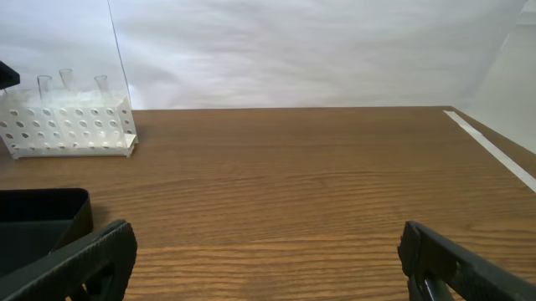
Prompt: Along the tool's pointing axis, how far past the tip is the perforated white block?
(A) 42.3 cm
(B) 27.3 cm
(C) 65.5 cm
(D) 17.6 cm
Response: (B)

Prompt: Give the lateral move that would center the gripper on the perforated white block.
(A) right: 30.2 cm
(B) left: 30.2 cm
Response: (B)

